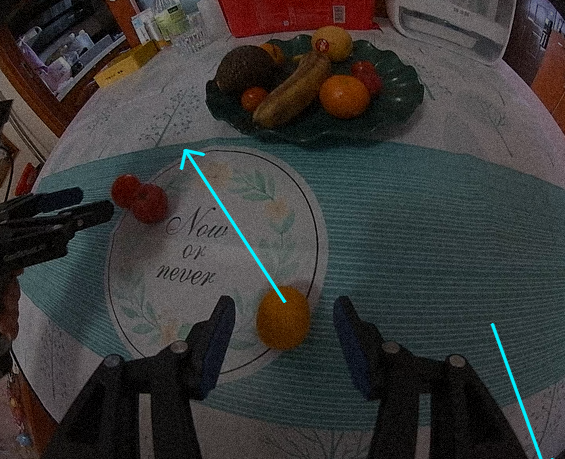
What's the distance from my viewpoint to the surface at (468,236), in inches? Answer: 5.7 inches
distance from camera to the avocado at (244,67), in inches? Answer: 7.6 inches
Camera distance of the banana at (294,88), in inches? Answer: 7.0 inches
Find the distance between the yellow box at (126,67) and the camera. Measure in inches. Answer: 15.7 inches
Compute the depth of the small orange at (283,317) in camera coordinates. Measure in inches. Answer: 4.6 inches
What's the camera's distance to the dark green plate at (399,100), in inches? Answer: 7.5 inches
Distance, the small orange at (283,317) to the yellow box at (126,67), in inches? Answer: 26.4 inches
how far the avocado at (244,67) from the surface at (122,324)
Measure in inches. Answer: 10.3 inches
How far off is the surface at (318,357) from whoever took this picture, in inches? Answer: 5.1 inches
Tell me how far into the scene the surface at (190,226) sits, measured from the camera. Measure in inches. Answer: 7.2 inches
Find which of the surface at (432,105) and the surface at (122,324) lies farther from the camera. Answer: The surface at (432,105)
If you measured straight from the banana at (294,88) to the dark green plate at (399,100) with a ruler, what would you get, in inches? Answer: 4.2 inches
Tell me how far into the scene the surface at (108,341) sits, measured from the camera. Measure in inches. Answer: 5.9 inches
